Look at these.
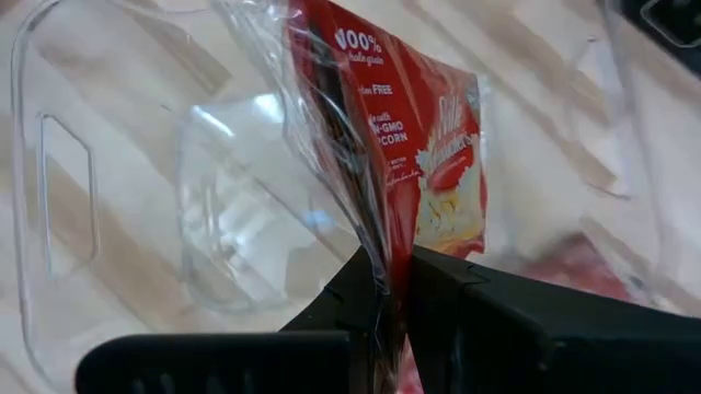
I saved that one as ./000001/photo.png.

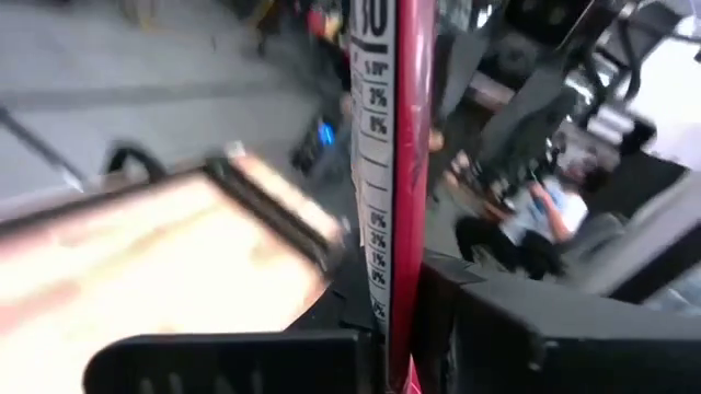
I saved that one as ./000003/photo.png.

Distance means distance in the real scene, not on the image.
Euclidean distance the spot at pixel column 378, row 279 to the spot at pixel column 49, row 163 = 1.870 m
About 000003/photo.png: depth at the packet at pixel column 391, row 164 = 0.062 m
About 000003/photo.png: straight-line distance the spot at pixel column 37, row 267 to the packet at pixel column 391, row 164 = 0.515 m
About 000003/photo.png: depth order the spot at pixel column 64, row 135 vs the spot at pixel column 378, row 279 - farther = the spot at pixel column 64, row 135
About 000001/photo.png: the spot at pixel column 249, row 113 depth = 0.255 m
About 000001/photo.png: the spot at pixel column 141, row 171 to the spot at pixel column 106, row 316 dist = 0.100 m
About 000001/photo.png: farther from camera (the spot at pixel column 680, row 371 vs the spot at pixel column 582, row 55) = the spot at pixel column 582, row 55
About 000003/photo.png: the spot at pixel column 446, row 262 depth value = 0.078 m
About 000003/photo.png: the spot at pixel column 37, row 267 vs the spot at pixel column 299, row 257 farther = the spot at pixel column 299, row 257
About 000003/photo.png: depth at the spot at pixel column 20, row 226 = 0.426 m
